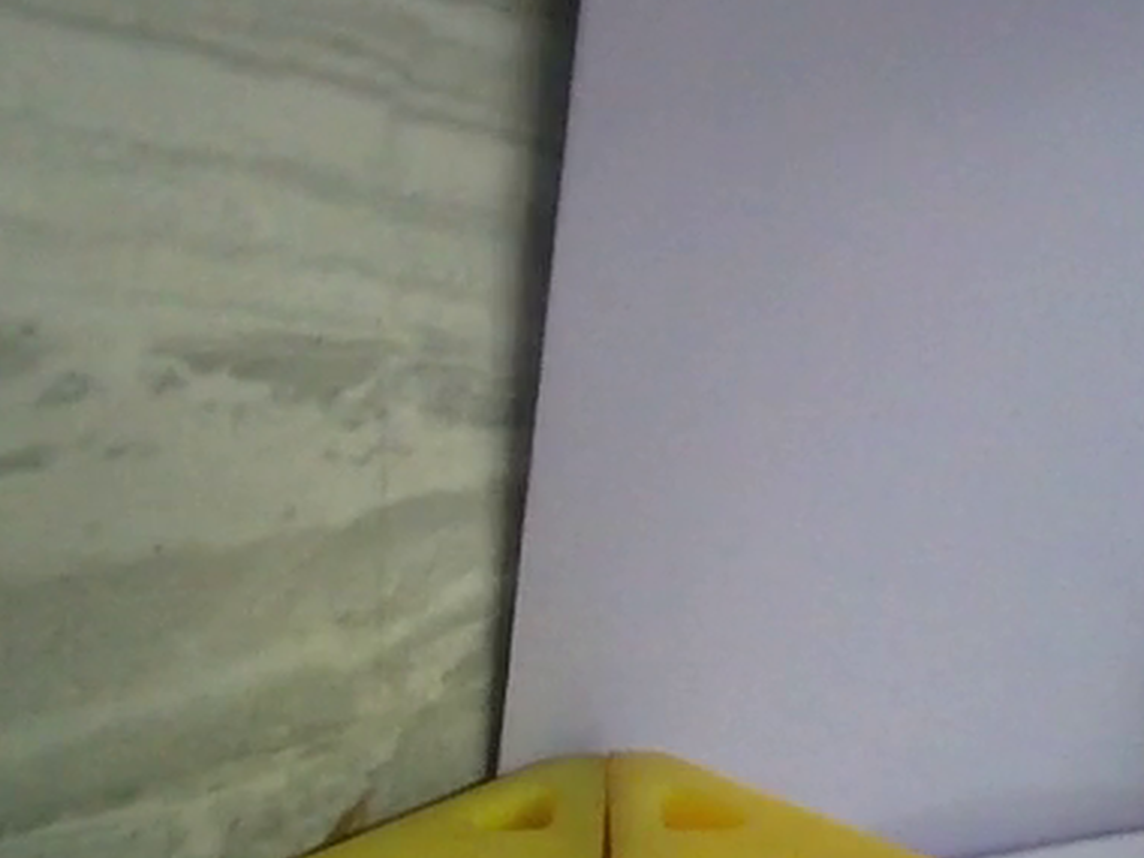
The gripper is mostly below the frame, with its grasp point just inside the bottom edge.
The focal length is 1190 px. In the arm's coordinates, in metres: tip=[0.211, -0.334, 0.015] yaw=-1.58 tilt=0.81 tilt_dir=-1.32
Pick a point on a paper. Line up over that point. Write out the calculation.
Paper: pixel (925, 410)
Where the gripper would land: (580, 807)
Offset right in the picture ~ 0.036 m
Offset up in the picture ~ 0.027 m
Picture right, in the arm's axes = (cos(yaw), sin(yaw)) = (cos(-1.58), sin(-1.58)) = (-0.009, -1.000)
Picture up, in the arm's axes = (-sin(yaw), cos(yaw)) = (1.000, -0.009)
Move = offset right * picture right + offset up * picture up = 0.036 * (-0.009, -1.000) + 0.027 * (1.000, -0.009) = (0.027, -0.036) m
Goal = tip + move = (0.211, -0.334) + (0.027, -0.036) = (0.238, -0.370) m
Distance to move = sqrt(0.027**2 + (-0.036)**2) = 0.045 m
Lined up to begin with (within 0.02 m)? 0.045 >= 0.02, so no
